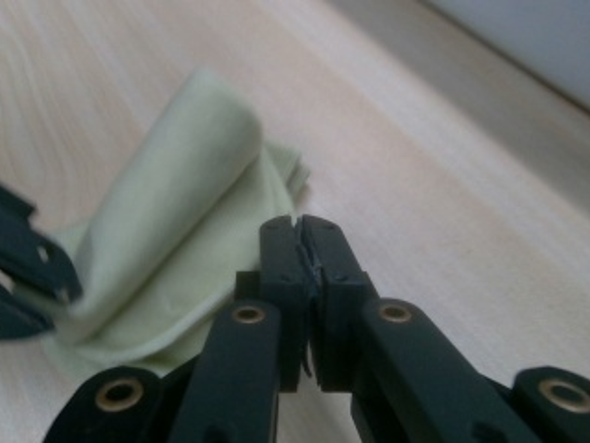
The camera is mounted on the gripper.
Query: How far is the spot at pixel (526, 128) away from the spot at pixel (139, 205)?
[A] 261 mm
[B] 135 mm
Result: [B]
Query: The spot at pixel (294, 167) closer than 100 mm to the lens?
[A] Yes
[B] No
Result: [B]
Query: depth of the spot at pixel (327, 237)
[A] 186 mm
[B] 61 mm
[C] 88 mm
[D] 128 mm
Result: [C]
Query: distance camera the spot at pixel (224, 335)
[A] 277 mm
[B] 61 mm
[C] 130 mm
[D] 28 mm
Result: [B]
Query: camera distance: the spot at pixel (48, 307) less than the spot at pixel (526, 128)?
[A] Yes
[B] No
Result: [A]
